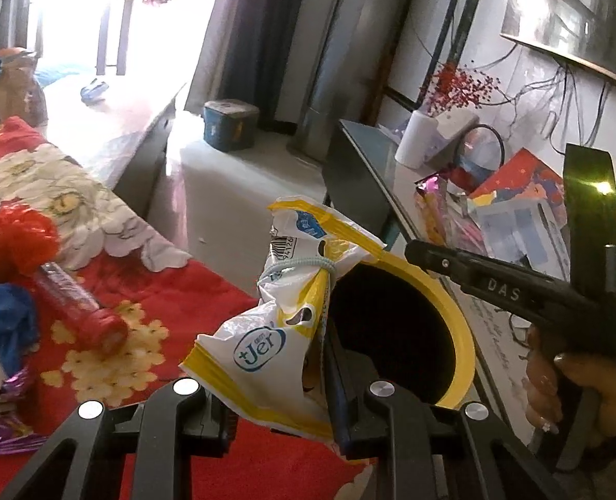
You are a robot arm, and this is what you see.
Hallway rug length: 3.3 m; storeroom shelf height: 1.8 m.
How much more distant from the viewpoint is the red floral blanket at <183, 303> than the white-and-yellow snack bag at <281, 323> (mm)? Leave out the unit.
145
Of the yellow-rimmed bin at <457, 323> and the surface at <228, 458>, which one is farther from the camera?
yellow-rimmed bin at <457, 323>
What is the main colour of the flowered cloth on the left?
Red
whether the surface at <459, 157> is farther from the viewer than the red tube at <84, 308>
Reply YES or NO.
YES.
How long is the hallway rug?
The hallway rug is 3.3 m long.
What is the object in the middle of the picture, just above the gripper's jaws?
A crumpled plastic packet
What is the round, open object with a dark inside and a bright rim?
A bin
